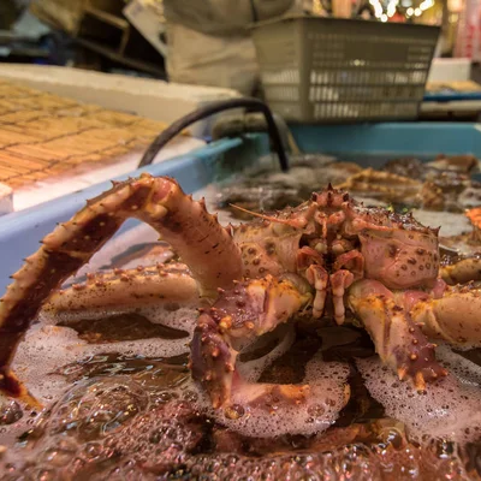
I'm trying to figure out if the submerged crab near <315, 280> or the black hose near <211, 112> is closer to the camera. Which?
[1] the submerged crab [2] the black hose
1
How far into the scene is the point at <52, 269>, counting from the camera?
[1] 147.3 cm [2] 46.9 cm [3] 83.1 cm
2
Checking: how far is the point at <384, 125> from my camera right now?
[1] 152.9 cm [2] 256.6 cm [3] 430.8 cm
1
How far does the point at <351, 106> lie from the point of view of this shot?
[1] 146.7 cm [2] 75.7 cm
1
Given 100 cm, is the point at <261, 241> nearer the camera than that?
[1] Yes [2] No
1
